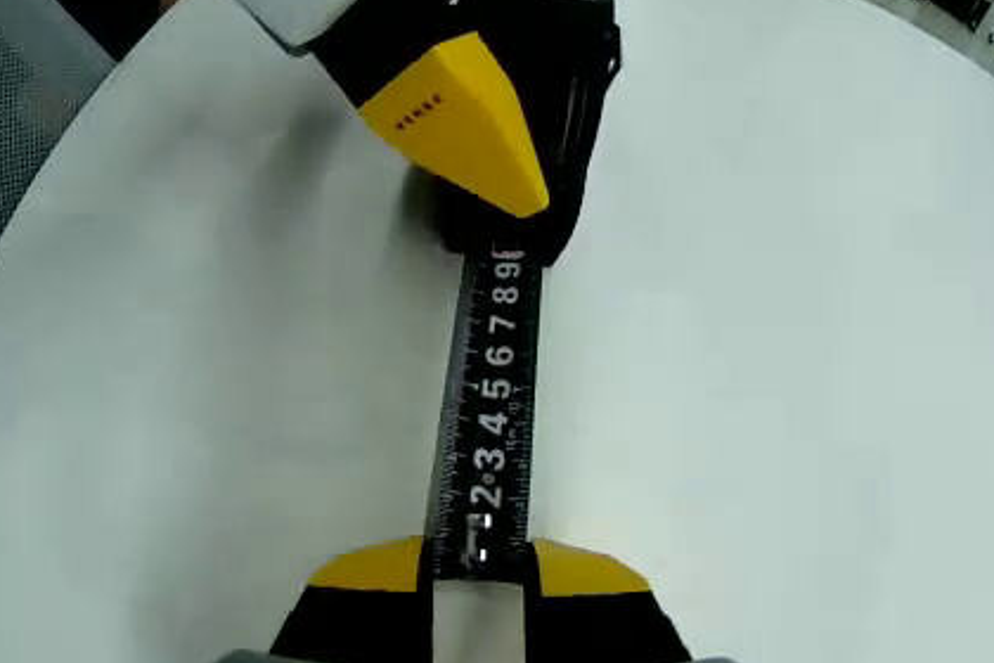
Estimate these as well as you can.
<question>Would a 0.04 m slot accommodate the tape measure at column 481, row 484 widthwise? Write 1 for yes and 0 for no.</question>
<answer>1</answer>
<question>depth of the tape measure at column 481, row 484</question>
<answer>Roughly 12.0 cm.</answer>
